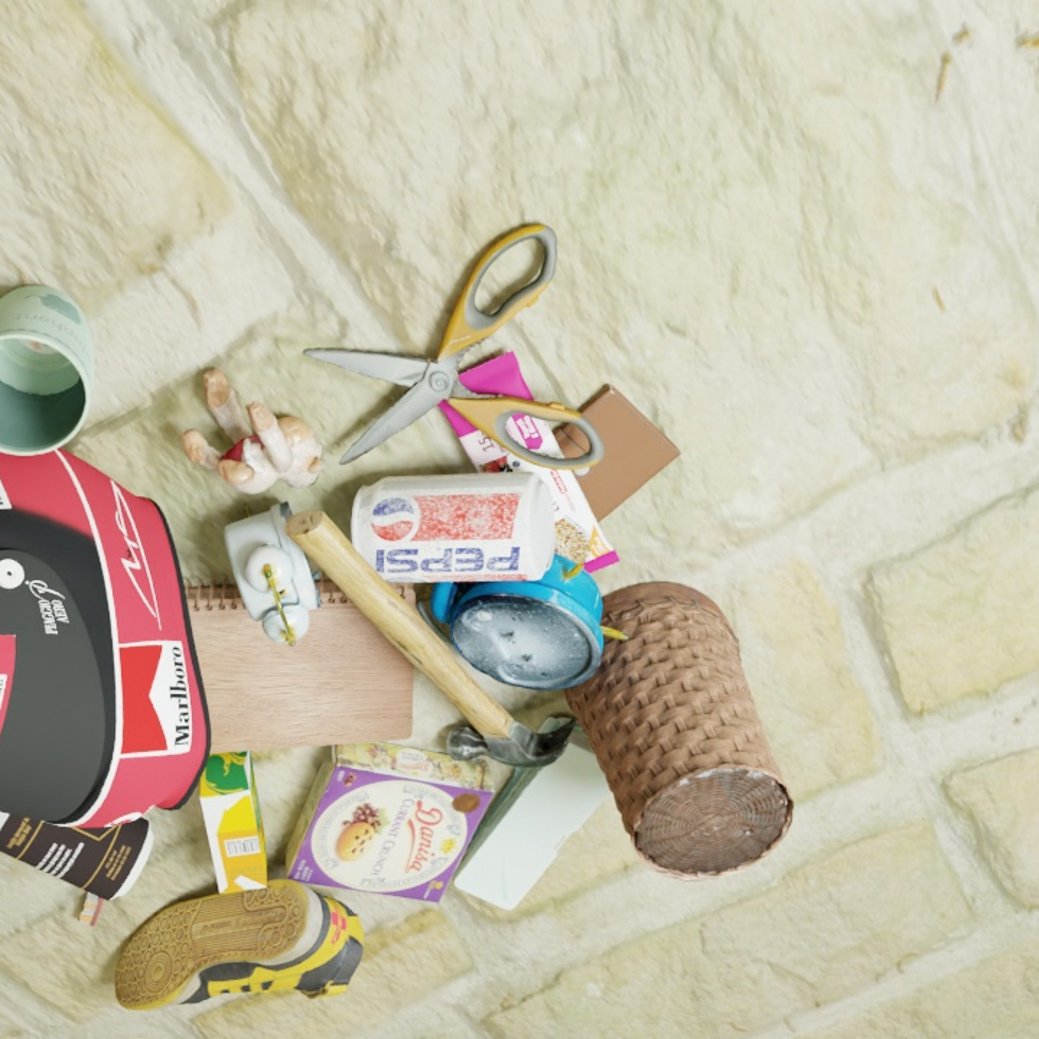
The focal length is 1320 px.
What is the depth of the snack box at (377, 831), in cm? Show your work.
Edge pixels: (306, 803), (473, 833)
Real size ~ 14.9 cm
Size in the image = sqrt((473 - 306)**2 + (833 - 803)**2) = 170 px
Distance from the camera = focal length * real size / size in the image = 1320 * 14.9 / 170 = 115.7 cm
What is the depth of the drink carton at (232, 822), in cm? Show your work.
Edge pixels: (220, 753), (245, 890)
Real size ~ 11.8 cm
Size in the image = sqrt((245 - 220)**2 + (890 - 753)**2) = 139 px
Distance from the camera = focal length * real size / size in the image = 1320 * 11.8 / 139 = 112.1 cm
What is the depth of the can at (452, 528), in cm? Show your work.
Edge pixels: (350, 530), (553, 525)
Real size ~ 14.8 cm
Size in the image = sqrt((553 - 350)**2 + (530 - 525)**2) = 203 px
Distance from the camera = focal length * real size / size in the image = 1320 * 14.8 / 203 = 96.2 cm
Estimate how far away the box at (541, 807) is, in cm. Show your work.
Edge pixels: (585, 737), (459, 889)
Real size ~ 17.6 cm
Size in the image = sqrt((585 - 459)**2 + (889 - 737)**2) = 197 px
Distance from the camera = focal length * real size / size in the image = 1320 * 17.6 / 197 = 117.9 cm
